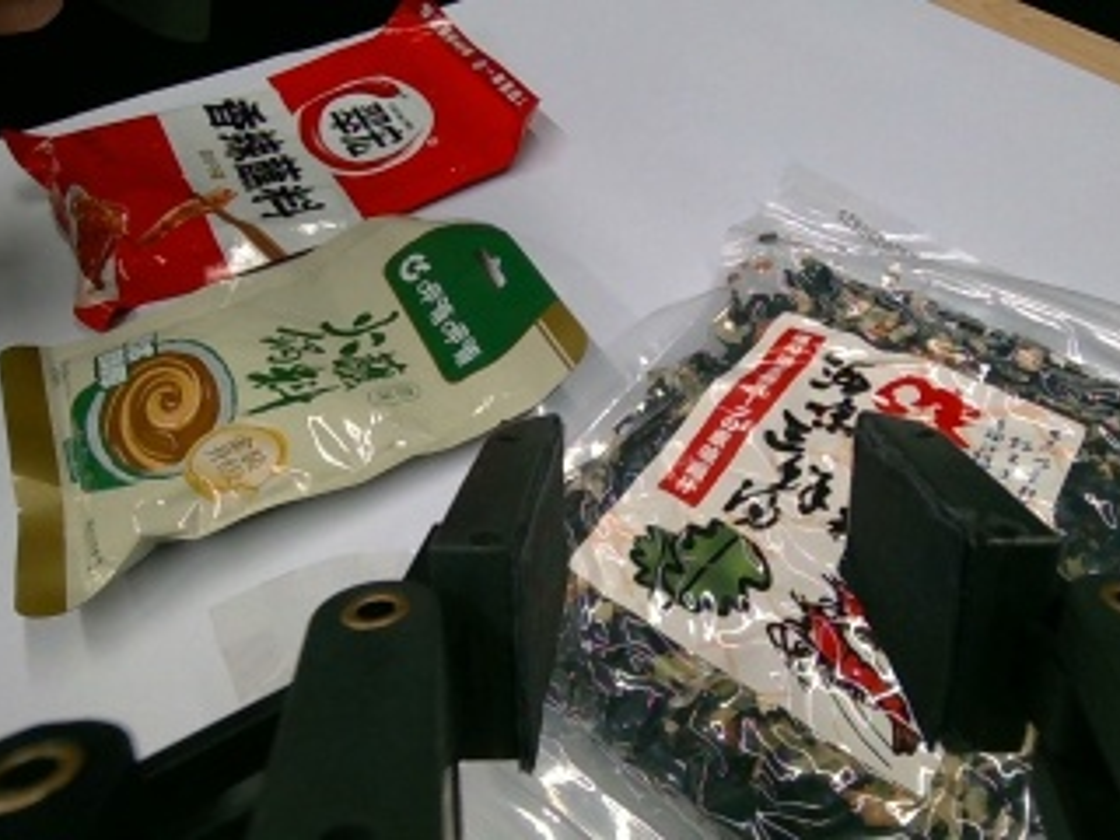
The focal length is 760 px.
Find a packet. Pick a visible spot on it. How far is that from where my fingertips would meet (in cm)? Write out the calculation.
Where the fingertips would meet: pixel (706, 479), depth ≈ 11.2 cm
Packet: pixel (208, 187), depth ≈ 33.4 cm
Ahead = object depth - fingertip depth = 33.4 - 11.2 = 22.2 cm
Right of the fingertips ≈ -20.2 cm
Down from the fingertips ≈ -11.3 cm
Distance = √(ahead² + right² + down²) = √(22.2² + (-20.2)² + (-11.3)²) = 32.1 cm
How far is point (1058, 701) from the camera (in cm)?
6.9
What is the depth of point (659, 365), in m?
0.25
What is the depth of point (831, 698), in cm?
17.5
